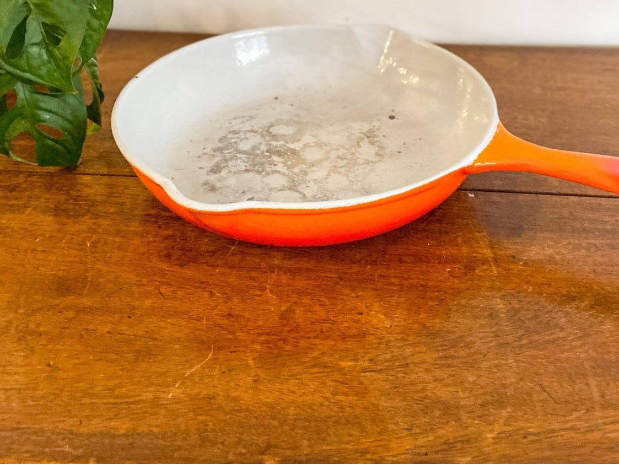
length the pan rim @ (292, 205) please -> Best guess, 23.5 cm.
